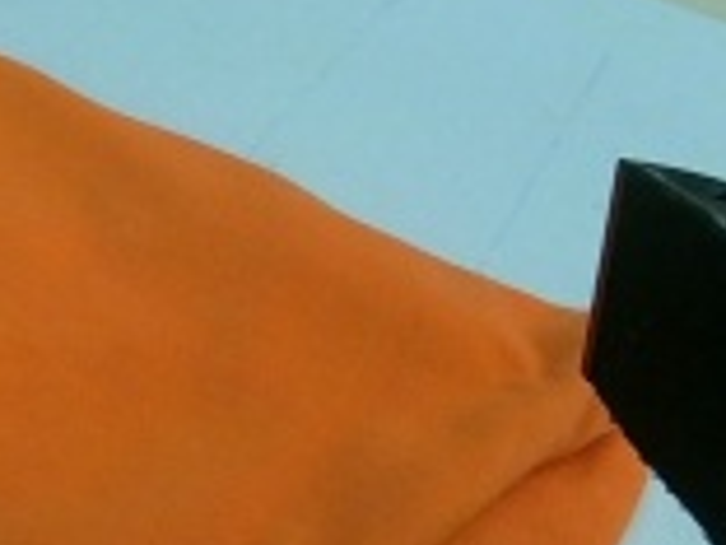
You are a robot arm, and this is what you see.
Input: Let me check the distance from point (444, 216) to point (449, 514). In centimeters, please.
Output: around 9.8 cm
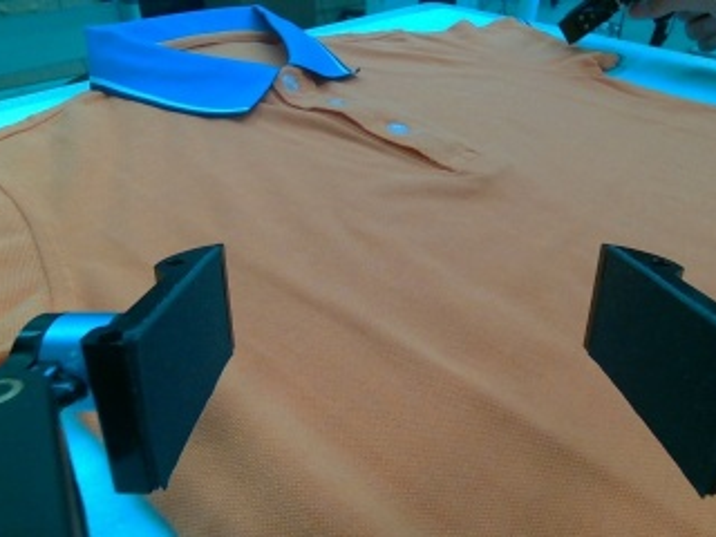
Input: Let me check the distance from point (658, 280) to point (213, 354). In centimeters, please.
Output: around 8.4 cm
